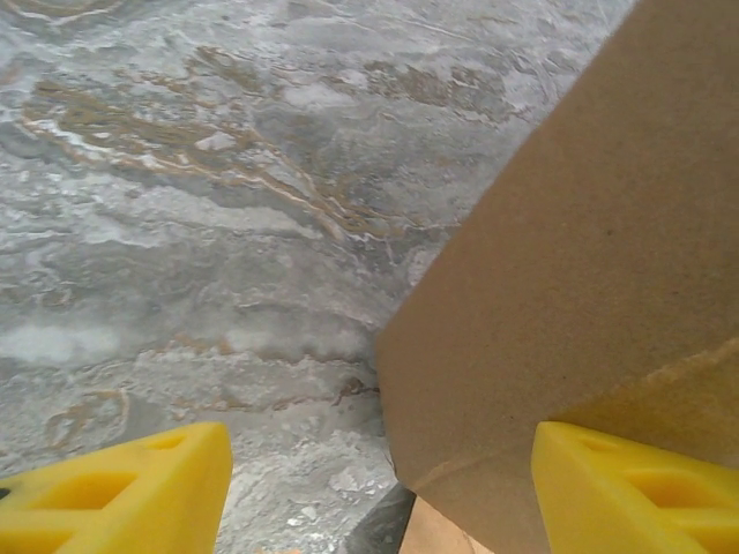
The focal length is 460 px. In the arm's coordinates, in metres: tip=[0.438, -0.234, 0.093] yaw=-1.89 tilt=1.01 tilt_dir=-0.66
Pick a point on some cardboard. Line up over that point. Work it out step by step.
Cardboard: pixel (579, 302)
Going straight down, the gripper lands at: (278, 472)
Offset right in the picture ≈ 0.024 m
Offset up in the picture ≈ 0.024 m
Picture right, in the arm's axes = (cos(yaw), sin(yaw)) = (cos(-1.89), sin(-1.89)) = (-0.314, -0.949)
Picture up, in the arm's axes = (-sin(yaw), cos(yaw)) = (0.949, -0.314)
Move = offset right × picture right + offset up × picture up = 0.024 × (-0.314, -0.949) + 0.024 × (0.949, -0.314) = (0.015, -0.030) m
Goal = tip + move = (0.438, -0.234) + (0.015, -0.030) = (0.453, -0.264) m
Length of the move = √(0.015² + (-0.030)²) = 0.034 m
Lined up before the move (within 0.02 m)? 0.034 ≥ 0.02, so no
